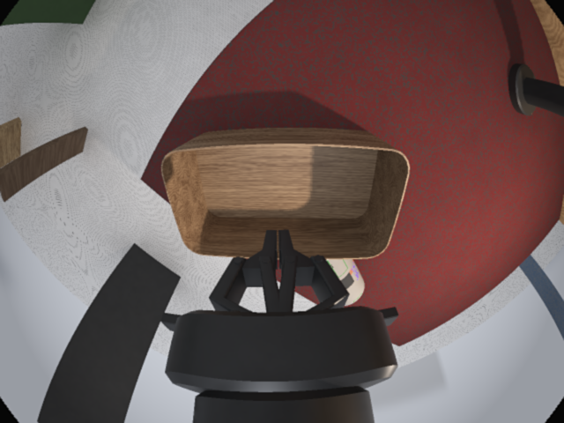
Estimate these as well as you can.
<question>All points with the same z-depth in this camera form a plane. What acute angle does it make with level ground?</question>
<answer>32°.</answer>
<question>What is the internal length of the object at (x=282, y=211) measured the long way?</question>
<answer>0.229m.</answer>
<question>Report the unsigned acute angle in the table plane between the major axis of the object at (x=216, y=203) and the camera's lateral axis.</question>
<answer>1°.</answer>
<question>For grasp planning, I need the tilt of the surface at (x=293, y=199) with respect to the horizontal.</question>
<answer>0°.</answer>
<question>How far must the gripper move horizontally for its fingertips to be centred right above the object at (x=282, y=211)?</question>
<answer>0.012m.</answer>
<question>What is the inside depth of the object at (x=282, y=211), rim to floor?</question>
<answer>0.080m.</answer>
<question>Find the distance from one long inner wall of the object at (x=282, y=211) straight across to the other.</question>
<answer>0.122m.</answer>
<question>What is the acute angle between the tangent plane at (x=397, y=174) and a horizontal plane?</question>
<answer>90°.</answer>
